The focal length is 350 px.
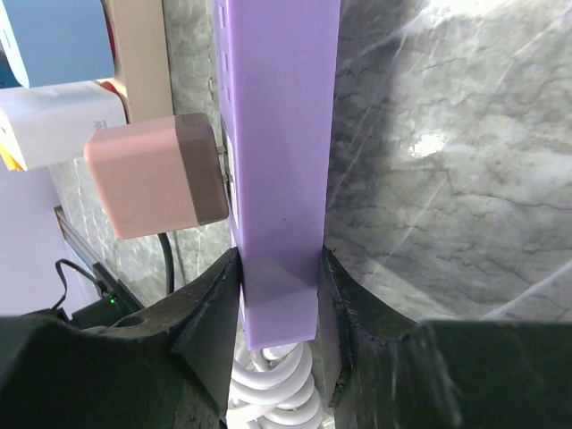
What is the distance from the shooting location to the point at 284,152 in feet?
0.36

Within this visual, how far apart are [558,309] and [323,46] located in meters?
0.11

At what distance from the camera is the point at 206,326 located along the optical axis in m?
0.09

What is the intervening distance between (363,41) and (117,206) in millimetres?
106

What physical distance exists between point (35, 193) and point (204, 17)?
0.63 m

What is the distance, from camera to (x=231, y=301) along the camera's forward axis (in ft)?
0.38

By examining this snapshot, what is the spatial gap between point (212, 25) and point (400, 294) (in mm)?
151

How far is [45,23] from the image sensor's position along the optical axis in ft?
0.52

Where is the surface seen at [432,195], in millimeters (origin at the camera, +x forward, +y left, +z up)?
(123, -49, 6)

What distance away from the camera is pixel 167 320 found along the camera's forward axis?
7.5 cm

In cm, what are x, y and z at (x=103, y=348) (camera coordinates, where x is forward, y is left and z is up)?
(4.4, 2.4, -1.7)

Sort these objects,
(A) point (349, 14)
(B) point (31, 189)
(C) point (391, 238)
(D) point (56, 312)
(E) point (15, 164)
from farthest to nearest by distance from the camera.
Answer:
1. (B) point (31, 189)
2. (D) point (56, 312)
3. (E) point (15, 164)
4. (C) point (391, 238)
5. (A) point (349, 14)

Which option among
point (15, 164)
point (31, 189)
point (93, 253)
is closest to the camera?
point (15, 164)

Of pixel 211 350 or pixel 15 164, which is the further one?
pixel 15 164

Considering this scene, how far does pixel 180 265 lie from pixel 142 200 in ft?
0.64

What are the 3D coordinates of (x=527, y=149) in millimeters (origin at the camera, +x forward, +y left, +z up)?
(97, -66, 18)

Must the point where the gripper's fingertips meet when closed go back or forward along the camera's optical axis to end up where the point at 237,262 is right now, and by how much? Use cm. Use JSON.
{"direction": "back", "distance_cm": 1.9}

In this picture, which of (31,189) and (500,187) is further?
(31,189)

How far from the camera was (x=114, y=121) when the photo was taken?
200mm

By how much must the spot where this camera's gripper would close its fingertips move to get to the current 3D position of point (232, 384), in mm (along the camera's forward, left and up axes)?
(34, 26, -72)

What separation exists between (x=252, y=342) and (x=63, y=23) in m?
0.17

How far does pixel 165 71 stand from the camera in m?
0.21

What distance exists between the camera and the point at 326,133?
11.0 cm

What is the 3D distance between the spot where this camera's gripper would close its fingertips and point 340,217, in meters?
0.03

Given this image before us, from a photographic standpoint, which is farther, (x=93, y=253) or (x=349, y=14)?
(x=93, y=253)

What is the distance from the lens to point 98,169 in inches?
4.76

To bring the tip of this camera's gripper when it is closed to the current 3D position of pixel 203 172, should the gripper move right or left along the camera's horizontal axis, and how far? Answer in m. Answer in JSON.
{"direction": "left", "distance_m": 0.028}
